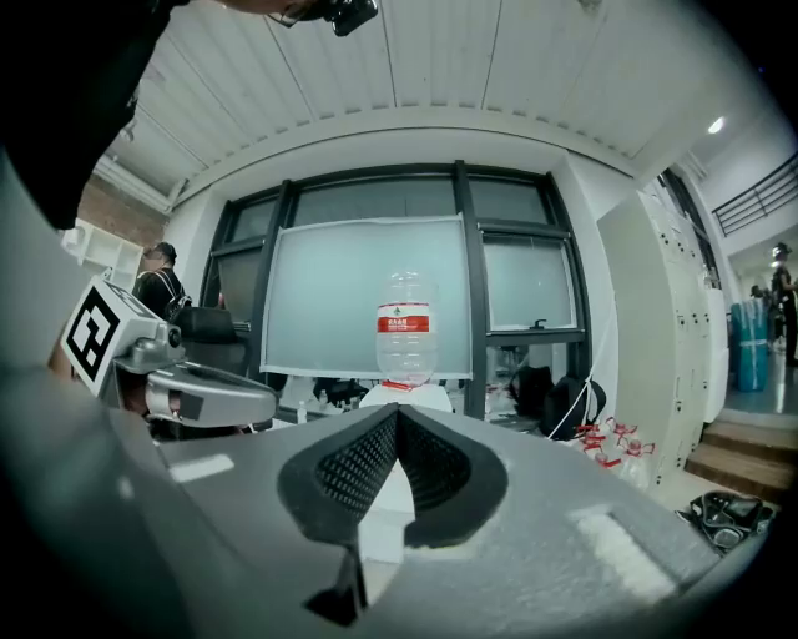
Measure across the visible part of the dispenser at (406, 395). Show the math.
Real span ≈ 27.5 cm
Opposite edges: (368, 394), (449, 398)
Span in the image = √((449 − 368)² + (398 − 394)²) = 81 px
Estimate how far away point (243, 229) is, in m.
1.65
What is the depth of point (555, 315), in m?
1.16
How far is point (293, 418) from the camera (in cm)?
120.9
